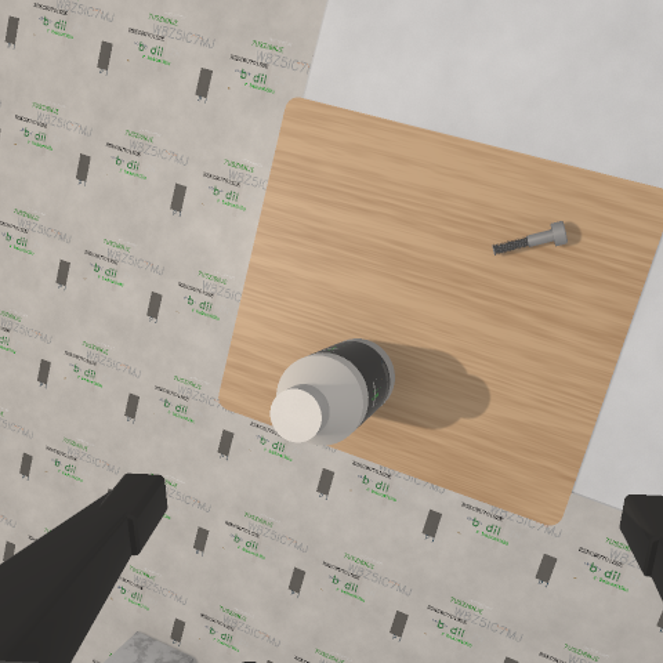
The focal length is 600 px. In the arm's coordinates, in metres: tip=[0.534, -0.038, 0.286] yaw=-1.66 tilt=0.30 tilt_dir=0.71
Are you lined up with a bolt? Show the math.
Bolt: at (535, 239)
Where the gripper would land: (492, 337)
Offset right in the picture: about 0.025 m
Offset up in the picture: about 0.068 m
Picture right, in the arm's axes = (cos(yaw), sin(yaw)) = (cos(-1.66), sin(-1.66)) = (-0.089, -0.996)
Picture up, in the arm's axes = (-sin(yaw), cos(yaw)) = (0.996, -0.089)
Move = offset right * picture right + offset up * picture up = 0.025 * (-0.089, -0.996) + 0.068 * (0.996, -0.089) = (0.066, -0.031) m
Target = tip + move = (0.534, -0.038) + (0.066, -0.031) = (0.600, -0.069) m
Length of the move = sqrt(0.066^2 + (-0.031)^2) = 0.073 m
Lined up (within 0.02 m)? 0.073 >= 0.02, so no
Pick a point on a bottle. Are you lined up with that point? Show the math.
Bottle: at (332, 392)
Where the gripper would land: (492, 337)
Offset right in the picture: about -0.081 m
Offset up in the picture: about -0.024 m
Picture right, in the arm's axes = (cos(yaw), sin(yaw)) = (cos(-1.66), sin(-1.66)) = (-0.089, -0.996)
Picture up, in the arm's axes = (-sin(yaw), cos(yaw)) = (0.996, -0.089)
Move = offset right * picture right + offset up * picture up = -0.081 * (-0.089, -0.996) + (-0.024) * (0.996, -0.089) = (-0.017, 0.083) m
Target = tip + move = (0.534, -0.038) + (-0.017, 0.083) = (0.517, 0.045) m
Length of the move = sqrt((-0.017)^2 + 0.083^2) = 0.085 m
Lined up (within 0.02 m)? 0.085 >= 0.02, so no
